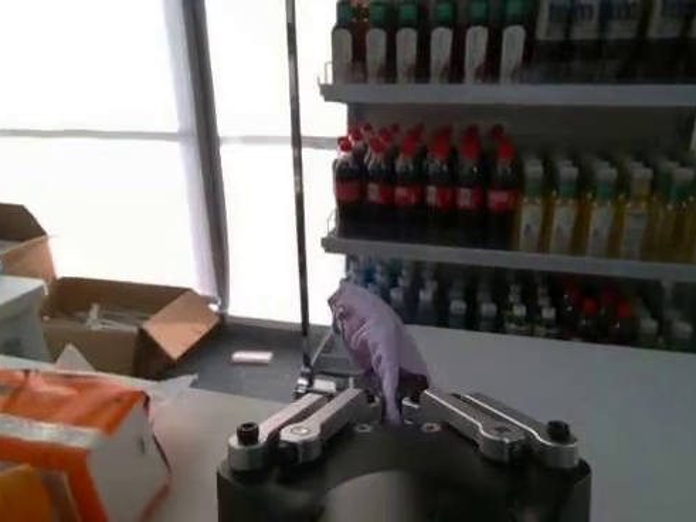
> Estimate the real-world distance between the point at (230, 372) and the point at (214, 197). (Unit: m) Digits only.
0.71
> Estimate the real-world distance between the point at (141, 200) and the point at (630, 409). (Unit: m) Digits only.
2.00
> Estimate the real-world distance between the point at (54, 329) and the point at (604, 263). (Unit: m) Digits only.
1.89
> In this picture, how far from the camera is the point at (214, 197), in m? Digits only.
1.91
